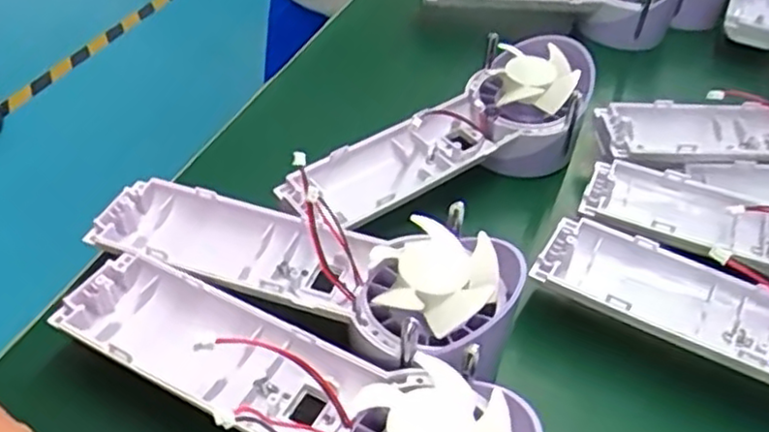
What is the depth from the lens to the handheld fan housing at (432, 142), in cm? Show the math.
Edges: (345, 226), (589, 50)
Actual span parallel to the image plane: about 15.4 cm
Apparent span = sqrt((589 - 345)^2 + (226 - 50)^2) = 301 px
Focal length: about 700 px
Depth = focal length * actual span / apparent span = 700 * 15.4 / 301 = 35.8 cm
